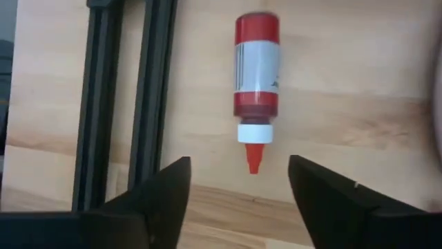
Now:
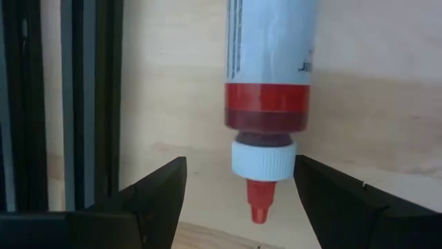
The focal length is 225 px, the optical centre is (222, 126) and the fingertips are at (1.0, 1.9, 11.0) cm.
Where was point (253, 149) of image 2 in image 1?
[250, 125]
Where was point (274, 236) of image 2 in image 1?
[264, 190]
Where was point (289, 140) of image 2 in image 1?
[268, 122]
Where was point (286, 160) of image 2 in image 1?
[268, 131]
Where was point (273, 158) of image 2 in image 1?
[260, 130]
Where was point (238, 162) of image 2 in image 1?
[241, 134]
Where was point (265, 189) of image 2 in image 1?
[257, 149]
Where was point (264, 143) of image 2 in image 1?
[256, 122]
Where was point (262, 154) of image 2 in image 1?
[254, 128]
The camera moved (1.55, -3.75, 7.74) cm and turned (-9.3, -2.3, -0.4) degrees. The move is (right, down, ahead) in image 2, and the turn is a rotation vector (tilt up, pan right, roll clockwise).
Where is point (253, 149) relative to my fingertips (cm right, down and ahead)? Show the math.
Match in image 1: (250, 125)
Lens distortion: small
Without the rotation = (250, 125) rotated by (9.3, 2.3, 0.4) degrees = (260, 88)
Parallax in y = 88 − 149 = -61 px
Pixels from centre = 88 − 126 = -38 px
Depth = (focal length × move down − pixels from centre × move ahead) / parallax = (225 × (-3.75) − (-38) × 7.74) / (-61) = (-843.75 − (-294.12)) / (-61) = -549.63 / (-61) = 9.0 cm
Right of the camera = (x − centre x) × depth / focal length = (253 − 222) × 9.0 / 225 = 1.2 cm
Down from the camera = (y − centre y) × depth / focal length = (149 − 126) × 9.0 / 225 = 0.9 cm
Offset = (right, down, depth) − fingertips = (1.2, 0.9, 9.0) − (1.0, 1.9, 11.0) = (0.2, -1.0, -2.0) cm
Would closing now pinch that exact spot? maybe
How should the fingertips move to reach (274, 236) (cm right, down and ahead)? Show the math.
Match in image 1: (264, 190)
Lens distortion: small
Without the rotation = (264, 190) rotated by (9.3, 2.3, 0.4) degrees = (272, 153)
Parallax in y = 153 − 236 = -83 px
Pixels from centre = 153 − 126 = 27 px
Depth = (focal length × move down − pixels from centre × move ahead) / parallax = (225 × (-3.75) − 27 × 7.74) / (-83) = (-843.75 − 208.98) / (-83) = -1052.73 / (-83) = 12.7 cm
Right of the camera = (x − centre x) × depth / focal length = (274 − 222) × 12.7 / 225 = 2.9 cm
Down from the camera = (y − centre y) × depth / focal length = (236 − 126) × 12.7 / 225 = 6.2 cm
Offset = (right, down, depth) − fingertips = (2.9, 6.2, 12.7) − (1.0, 1.9, 11.0) = (1.9, 4.3, 1.7) cm
Would closing now pinch that exact spot? no
